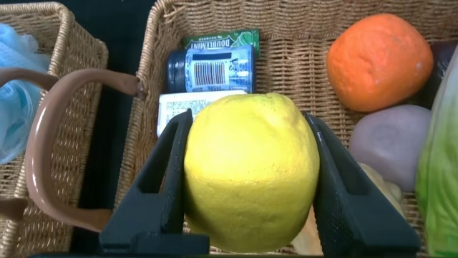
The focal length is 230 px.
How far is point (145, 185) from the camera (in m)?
0.093
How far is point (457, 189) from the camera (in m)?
0.115
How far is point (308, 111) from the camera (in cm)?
22.6
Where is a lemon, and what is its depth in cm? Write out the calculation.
Position in the image: (252, 158)
Endpoints: (185, 172), (318, 172)
Apparent size = 318 - 185 = 133 px
Physical size ≈ 5.4 cm
Distance = focal length * physical size / apparent size = 230 * 5.4 / 133 = 9.3 cm
